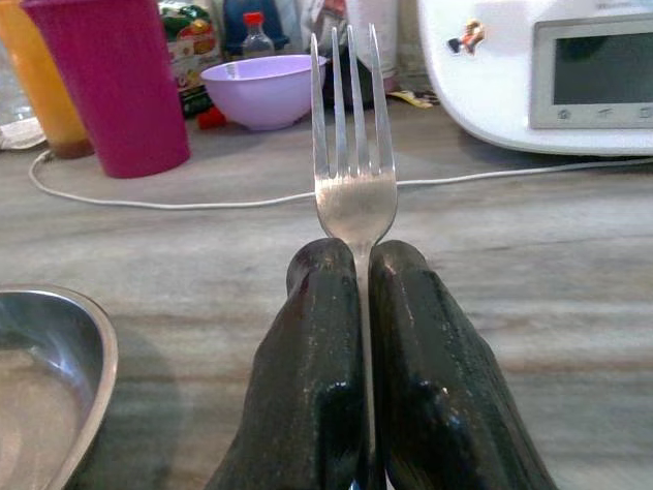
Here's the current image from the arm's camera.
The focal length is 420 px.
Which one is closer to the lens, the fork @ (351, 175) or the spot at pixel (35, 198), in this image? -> The fork @ (351, 175) is closer to the camera.
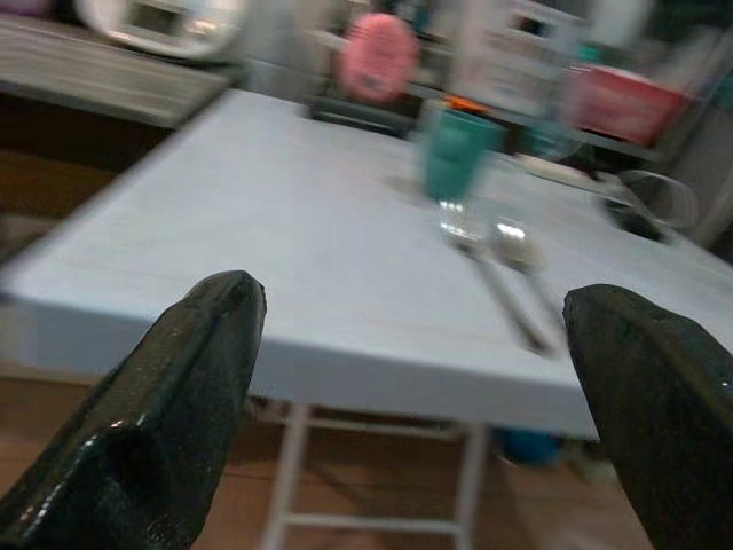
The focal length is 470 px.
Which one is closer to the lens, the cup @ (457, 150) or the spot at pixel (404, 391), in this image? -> The spot at pixel (404, 391) is closer to the camera.
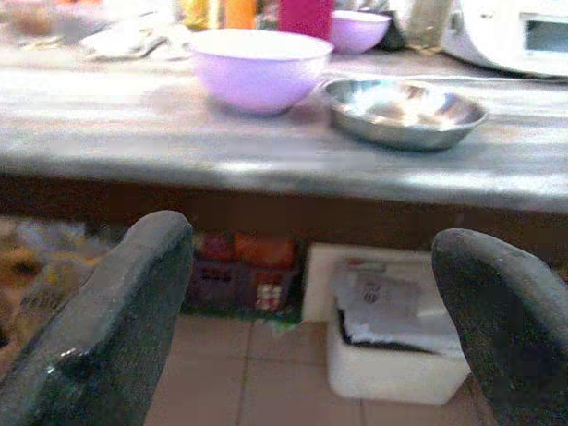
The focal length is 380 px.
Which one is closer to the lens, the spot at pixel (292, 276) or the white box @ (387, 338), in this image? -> The white box @ (387, 338) is closer to the camera.
